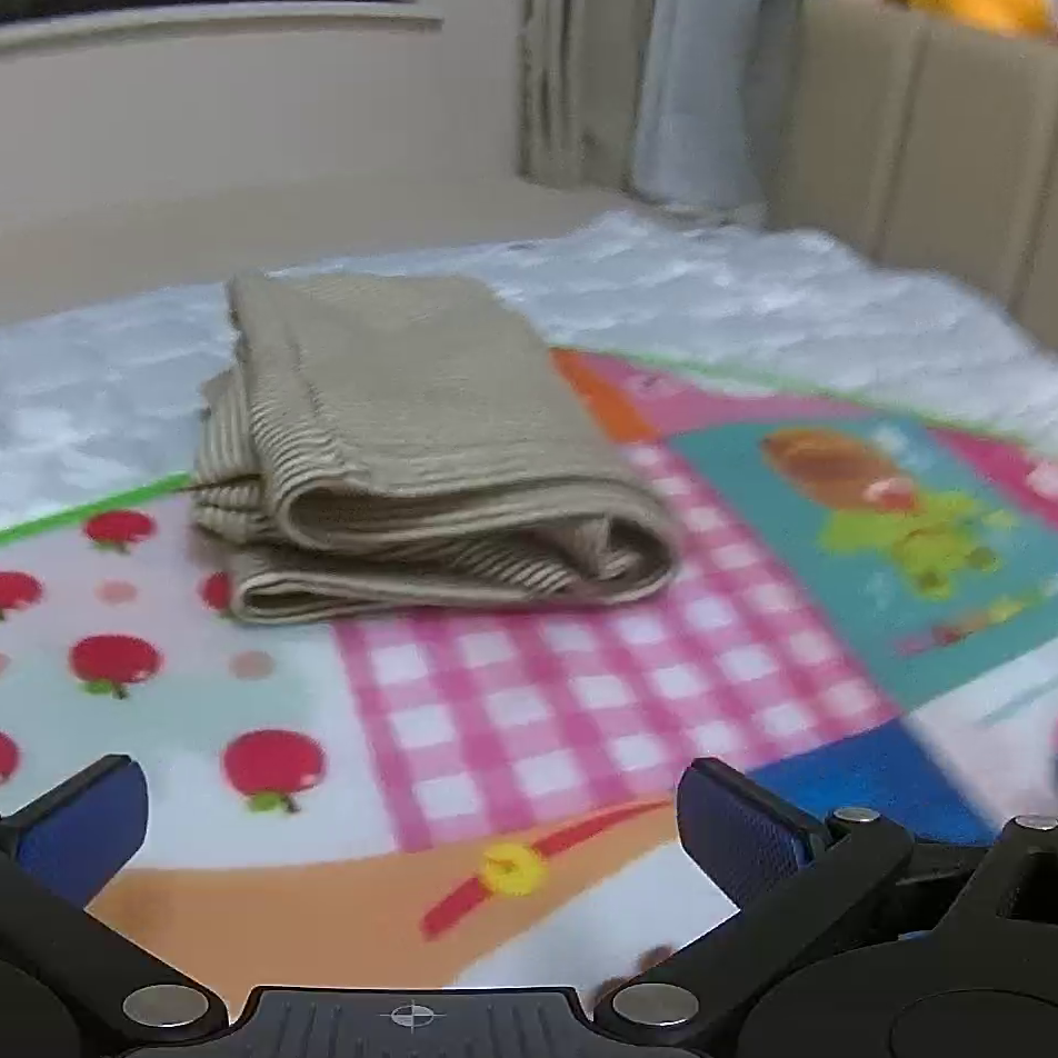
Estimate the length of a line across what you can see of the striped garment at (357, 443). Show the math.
Real size ≈ 14.5 cm
Opposite edges: (198, 453), (598, 430)
Size in the image = √((598 - 198)² + (453 - 430)²) = 401 px
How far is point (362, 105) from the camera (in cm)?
140.5
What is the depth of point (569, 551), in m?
0.283
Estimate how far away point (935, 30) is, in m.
0.644
